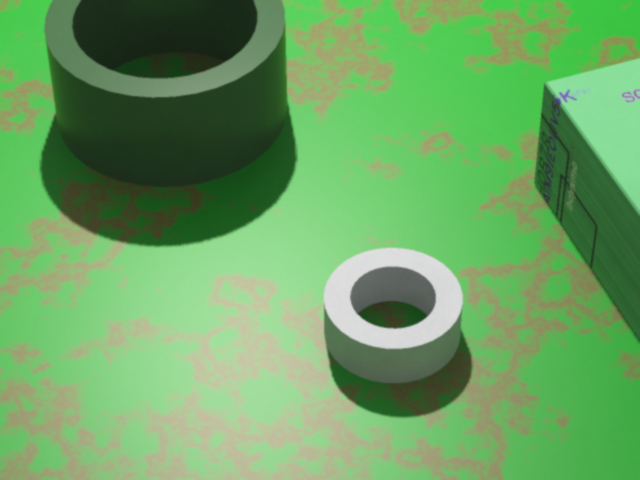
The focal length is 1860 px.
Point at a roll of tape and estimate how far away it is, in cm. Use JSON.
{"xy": [387, 345], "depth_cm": 67.3}
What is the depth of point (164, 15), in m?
0.809
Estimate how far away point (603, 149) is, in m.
0.694
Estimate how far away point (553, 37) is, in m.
0.829
